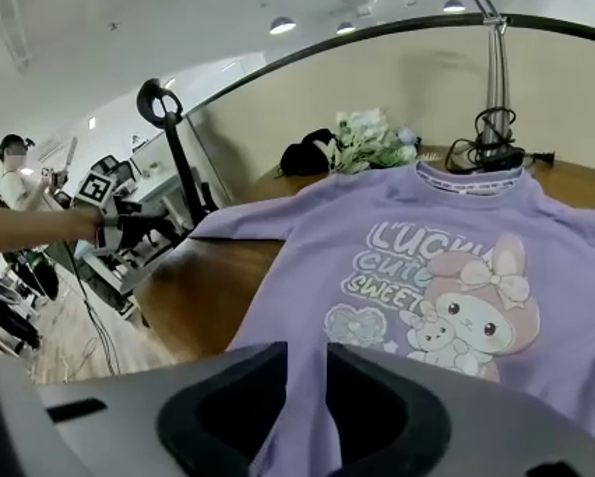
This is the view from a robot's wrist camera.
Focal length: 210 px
**Which is the more distant of pixel x=173, y=312 and pixel x=369, y=119?**
pixel x=369, y=119

**Which is the more distant of pixel x=152, y=73 and pixel x=464, y=169?**
pixel x=152, y=73

**Which is the more distant of pixel x=179, y=297 and pixel x=369, y=81?**
pixel x=369, y=81

**I want to know how far pixel x=419, y=114 is from the camera.**
~38.3 cm

**Let me check the distance from pixel x=369, y=119 to pixel x=369, y=81.**
~16.5 cm

